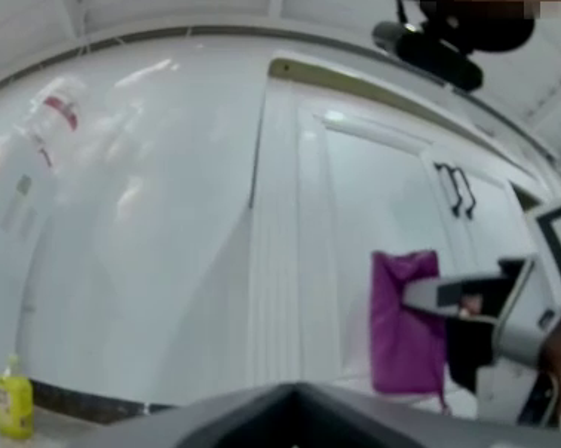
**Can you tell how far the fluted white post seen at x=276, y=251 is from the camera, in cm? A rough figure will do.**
23

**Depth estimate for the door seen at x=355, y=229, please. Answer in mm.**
266

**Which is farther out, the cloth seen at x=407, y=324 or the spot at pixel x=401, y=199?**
spot at pixel x=401, y=199

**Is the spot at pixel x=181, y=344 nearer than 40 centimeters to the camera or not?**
no

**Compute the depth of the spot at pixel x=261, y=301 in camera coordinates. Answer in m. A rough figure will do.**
0.20

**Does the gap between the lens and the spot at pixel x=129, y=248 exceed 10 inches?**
yes

